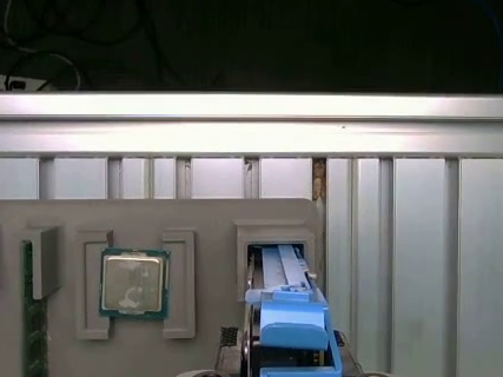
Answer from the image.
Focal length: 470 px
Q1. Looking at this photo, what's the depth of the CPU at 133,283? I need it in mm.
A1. 252 mm

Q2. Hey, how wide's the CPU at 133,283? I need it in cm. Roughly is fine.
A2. 4 cm

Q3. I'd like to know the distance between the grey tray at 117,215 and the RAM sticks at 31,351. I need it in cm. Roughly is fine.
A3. 8 cm

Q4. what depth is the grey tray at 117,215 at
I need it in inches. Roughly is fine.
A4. 10 in

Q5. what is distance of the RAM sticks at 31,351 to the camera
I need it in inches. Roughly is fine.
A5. 10 in

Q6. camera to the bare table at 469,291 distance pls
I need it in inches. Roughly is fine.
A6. 11 in

